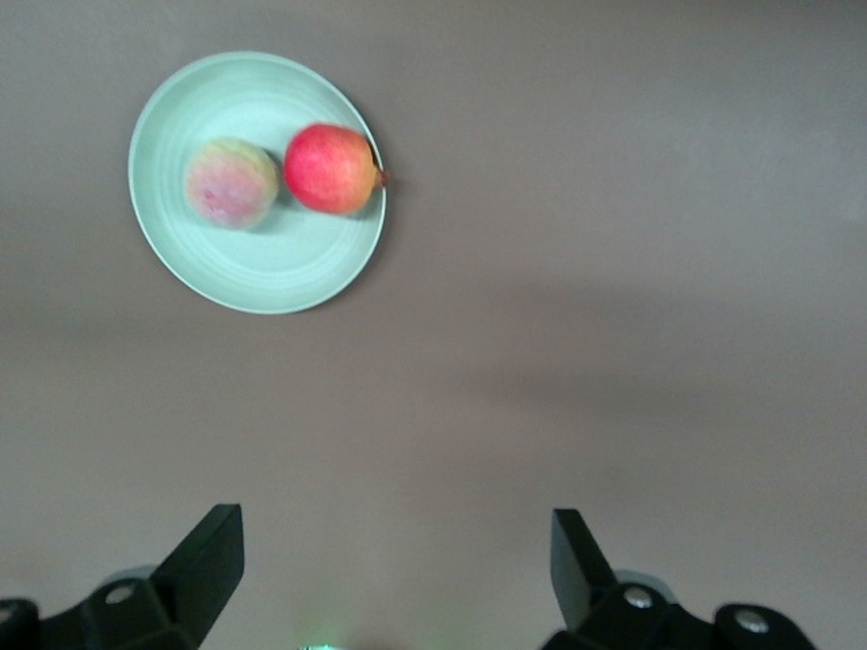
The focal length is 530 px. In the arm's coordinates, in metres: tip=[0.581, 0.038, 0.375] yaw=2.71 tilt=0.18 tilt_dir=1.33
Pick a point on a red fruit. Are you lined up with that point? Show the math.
Red fruit: at (329, 168)
Where the gripper would land: (409, 280)
Gap right in the image ~ -0.060 m
Gap up in the image ~ 0.107 m
Image right, in the arm's axes = (cos(yaw), sin(yaw)) = (cos(2.71), sin(2.71)) = (-0.908, 0.418)
Image up, in the arm's axes = (-sin(yaw), cos(yaw)) = (-0.418, -0.908)
Move = gap right * image right + gap up * image up = -0.060 * (-0.908, 0.418) + 0.107 * (-0.418, -0.908) = (0.010, -0.122) m
Goal = tip + move = (0.581, 0.038) + (0.010, -0.122) = (0.591, -0.084) m
Distance to move = sqrt(0.010**2 + (-0.122)**2) = 0.122 m
Lined up (within 0.02 m)? 0.122 >= 0.02, so no
